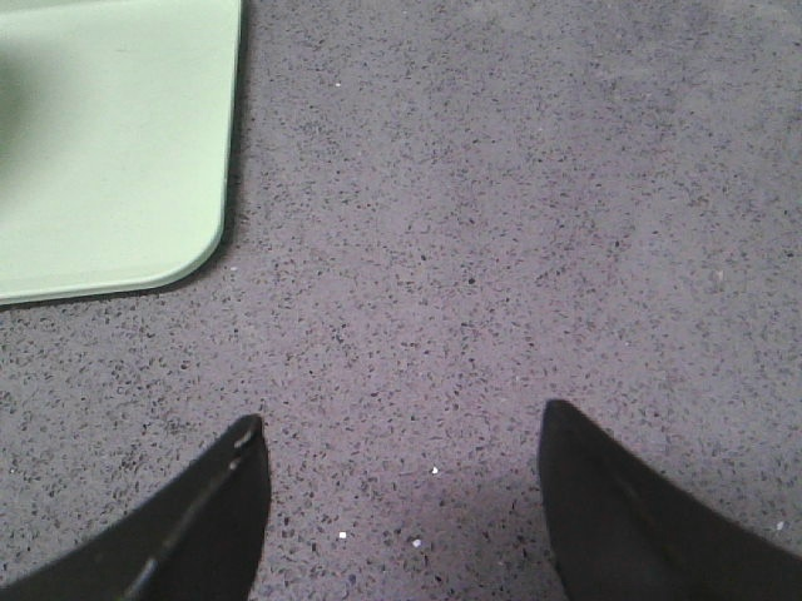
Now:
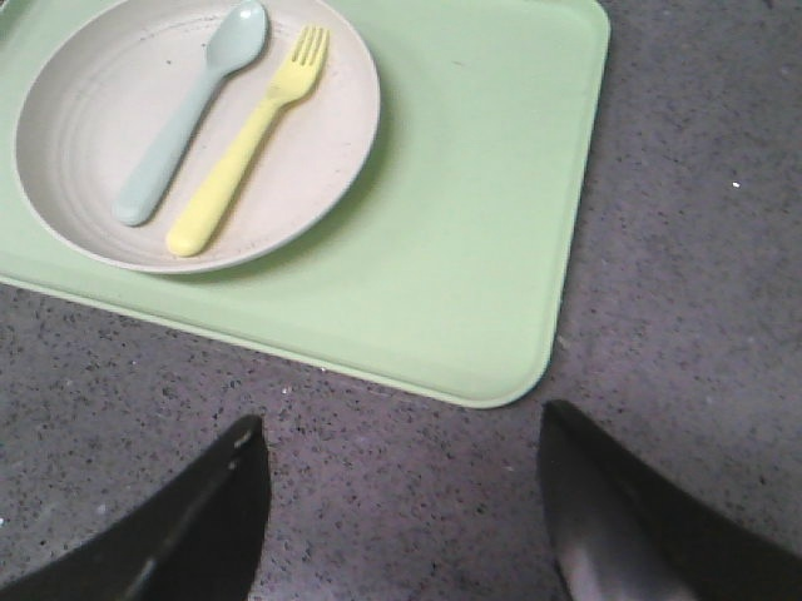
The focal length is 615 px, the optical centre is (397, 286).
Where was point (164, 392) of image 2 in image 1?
out of view
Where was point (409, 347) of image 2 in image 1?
[98, 263]
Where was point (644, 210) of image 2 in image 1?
[296, 107]
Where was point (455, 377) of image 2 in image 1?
[143, 270]
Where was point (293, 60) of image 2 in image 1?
out of view
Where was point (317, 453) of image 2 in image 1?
[17, 379]
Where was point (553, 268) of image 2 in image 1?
[220, 163]
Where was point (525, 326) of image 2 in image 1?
[204, 213]
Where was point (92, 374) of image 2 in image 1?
out of view
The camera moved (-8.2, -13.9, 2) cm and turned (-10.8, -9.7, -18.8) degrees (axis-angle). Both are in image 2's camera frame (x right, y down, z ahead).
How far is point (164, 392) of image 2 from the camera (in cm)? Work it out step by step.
Match in image 1: out of view, so can't triangulate
Depth by eye ≈ 30.0 cm
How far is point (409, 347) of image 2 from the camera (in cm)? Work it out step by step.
Match in image 1: (98, 263)
Lens distortion: small
Corrected for the turn = (98, 263) rotated by (10.8, 9.7, 18.8) degrees = (249, 74)
Disparity in y = 74 − 347 = -273 px
Pixels from centre = 74 − 286 = -212 px
Depth = (focal length × move down − pixels from centre × move ahead) / disparity = (615 × (-13.9) − (-212) × 2) / (-273) = (-8548.5 − (-424)) / (-273) = -8124.5 / (-273) = 29.8 cm
